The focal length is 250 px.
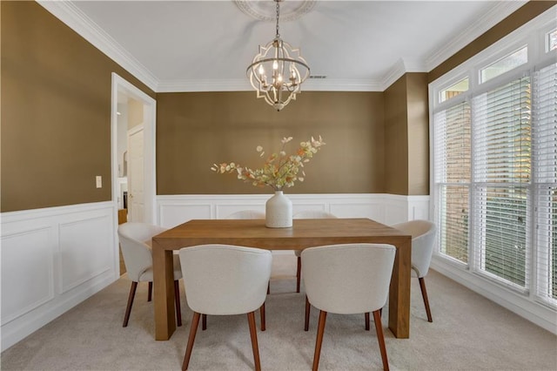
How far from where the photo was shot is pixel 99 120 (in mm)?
2752

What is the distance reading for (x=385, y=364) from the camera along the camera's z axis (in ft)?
5.01

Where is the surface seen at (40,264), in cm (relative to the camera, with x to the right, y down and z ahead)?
(-190, 63, 204)

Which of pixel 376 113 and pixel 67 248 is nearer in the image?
pixel 67 248

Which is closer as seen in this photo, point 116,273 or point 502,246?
point 502,246

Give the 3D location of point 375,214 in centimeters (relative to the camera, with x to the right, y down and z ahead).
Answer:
(157, 47, 412)

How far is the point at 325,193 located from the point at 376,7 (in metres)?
2.52

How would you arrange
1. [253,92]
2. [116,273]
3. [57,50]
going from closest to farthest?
[57,50] → [116,273] → [253,92]

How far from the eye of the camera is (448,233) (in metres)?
3.14

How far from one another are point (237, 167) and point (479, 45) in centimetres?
277

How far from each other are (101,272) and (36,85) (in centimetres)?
186

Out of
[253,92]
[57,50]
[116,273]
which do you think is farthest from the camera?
[253,92]

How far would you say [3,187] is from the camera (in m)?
1.78

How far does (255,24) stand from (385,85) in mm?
2391

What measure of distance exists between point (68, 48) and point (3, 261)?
6.22 ft

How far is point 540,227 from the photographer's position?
204 centimetres

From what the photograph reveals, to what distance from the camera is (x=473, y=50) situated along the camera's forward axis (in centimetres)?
269

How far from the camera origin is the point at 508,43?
229cm

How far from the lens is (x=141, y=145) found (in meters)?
4.60

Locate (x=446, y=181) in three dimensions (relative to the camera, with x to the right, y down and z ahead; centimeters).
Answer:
(209, -5, 318)

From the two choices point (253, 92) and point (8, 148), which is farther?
point (253, 92)

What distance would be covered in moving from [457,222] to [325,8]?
272 centimetres

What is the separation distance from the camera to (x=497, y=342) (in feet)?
5.92
